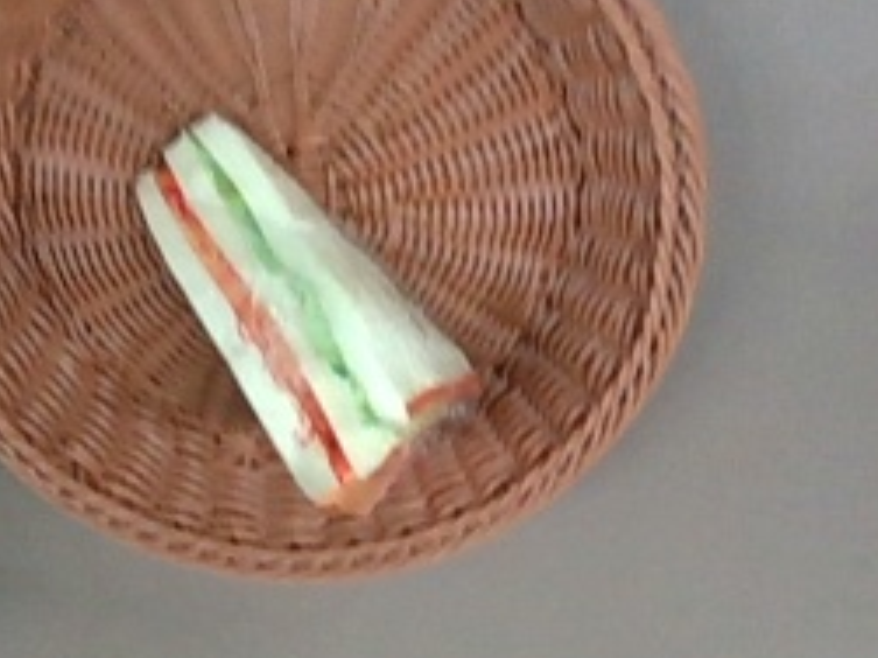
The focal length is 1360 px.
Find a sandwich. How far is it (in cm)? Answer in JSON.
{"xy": [337, 365], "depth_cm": 44.4}
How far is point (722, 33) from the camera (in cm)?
50.7
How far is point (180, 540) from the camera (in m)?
0.533
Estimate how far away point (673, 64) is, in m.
0.456
